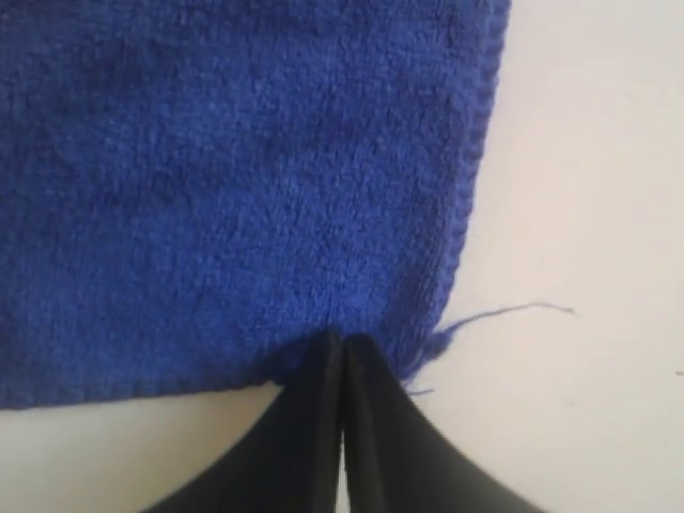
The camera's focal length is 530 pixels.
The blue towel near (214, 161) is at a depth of 0.108 metres.
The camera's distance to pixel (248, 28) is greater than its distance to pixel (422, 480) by 0.039 metres.
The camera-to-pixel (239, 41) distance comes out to 0.105 metres.
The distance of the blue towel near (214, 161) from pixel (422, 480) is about 0.072 metres.
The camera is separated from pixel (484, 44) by 0.116 metres.
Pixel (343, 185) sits 0.116 metres from the camera.
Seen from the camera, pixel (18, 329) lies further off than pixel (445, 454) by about 0.033 metres.
